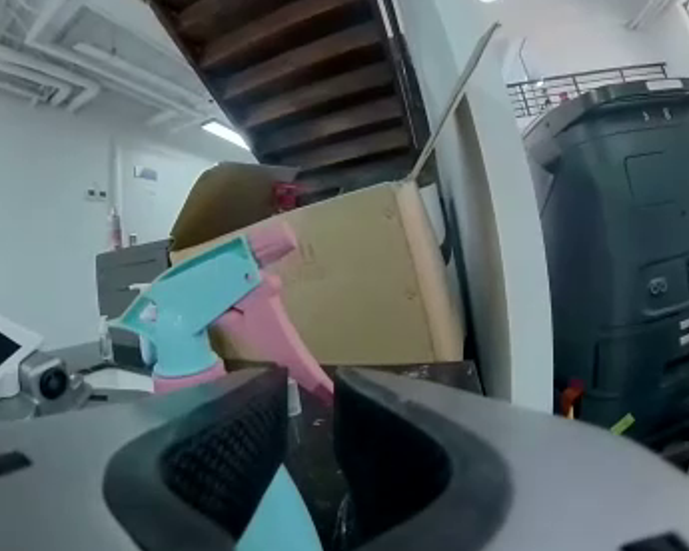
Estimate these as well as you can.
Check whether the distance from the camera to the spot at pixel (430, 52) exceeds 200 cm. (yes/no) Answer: no
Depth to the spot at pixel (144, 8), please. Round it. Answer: 108 cm
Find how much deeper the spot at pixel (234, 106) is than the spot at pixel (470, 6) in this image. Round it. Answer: 129 cm
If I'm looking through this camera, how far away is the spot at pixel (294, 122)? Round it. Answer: 201 cm
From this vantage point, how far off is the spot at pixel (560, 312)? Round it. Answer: 75 cm
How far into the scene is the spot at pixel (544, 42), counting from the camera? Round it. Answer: 379 cm
